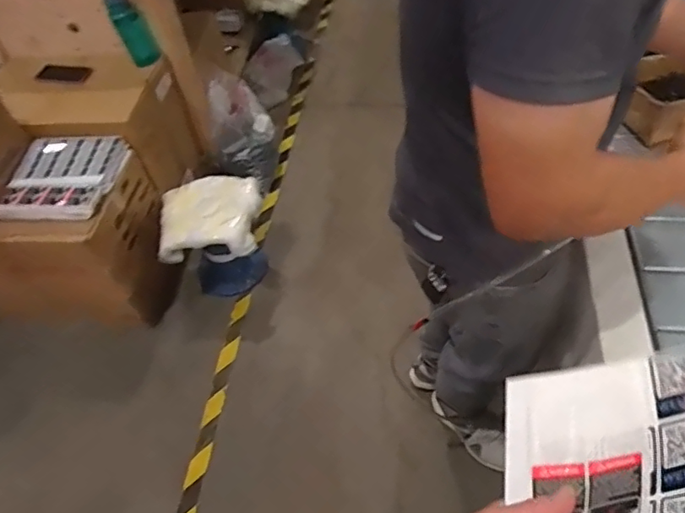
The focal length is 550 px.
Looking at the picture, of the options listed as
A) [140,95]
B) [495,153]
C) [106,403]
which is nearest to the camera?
[495,153]

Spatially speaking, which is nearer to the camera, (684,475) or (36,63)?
(684,475)

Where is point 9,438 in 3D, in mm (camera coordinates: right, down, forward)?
(-1099, 601, 1820)

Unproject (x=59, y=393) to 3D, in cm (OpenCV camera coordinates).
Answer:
(-92.7, 45.0, 180.7)

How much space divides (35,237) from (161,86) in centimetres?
60.6

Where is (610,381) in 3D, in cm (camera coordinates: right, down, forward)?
(18.5, 8.7, 38.2)

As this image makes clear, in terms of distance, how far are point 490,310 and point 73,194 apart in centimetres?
115.0

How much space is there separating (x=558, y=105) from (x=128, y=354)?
1671 mm

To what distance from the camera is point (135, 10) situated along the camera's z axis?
175.5 cm

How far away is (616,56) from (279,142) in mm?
2015

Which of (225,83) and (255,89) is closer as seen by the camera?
(225,83)

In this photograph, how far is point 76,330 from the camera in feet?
5.666

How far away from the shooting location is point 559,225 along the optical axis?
51.0 cm

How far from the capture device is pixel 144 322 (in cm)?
176.1

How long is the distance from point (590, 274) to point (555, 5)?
0.479m

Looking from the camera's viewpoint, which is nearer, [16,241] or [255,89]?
[16,241]

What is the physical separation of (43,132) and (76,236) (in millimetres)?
335

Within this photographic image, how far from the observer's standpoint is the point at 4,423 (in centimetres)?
181.8

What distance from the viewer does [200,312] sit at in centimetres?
180.2

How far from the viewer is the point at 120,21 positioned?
69.08 inches

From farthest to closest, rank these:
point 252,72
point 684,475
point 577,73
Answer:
point 252,72 > point 577,73 > point 684,475

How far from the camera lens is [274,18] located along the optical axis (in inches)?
107.51

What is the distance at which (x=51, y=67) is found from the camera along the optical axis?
179.6cm
